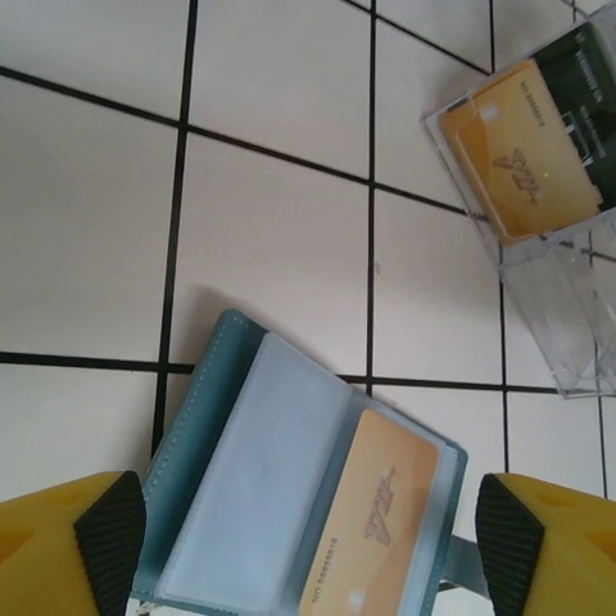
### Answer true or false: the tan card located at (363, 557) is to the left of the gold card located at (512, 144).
true

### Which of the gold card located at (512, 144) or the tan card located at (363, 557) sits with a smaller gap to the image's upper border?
the gold card

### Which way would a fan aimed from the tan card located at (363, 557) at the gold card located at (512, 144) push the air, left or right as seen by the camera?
right

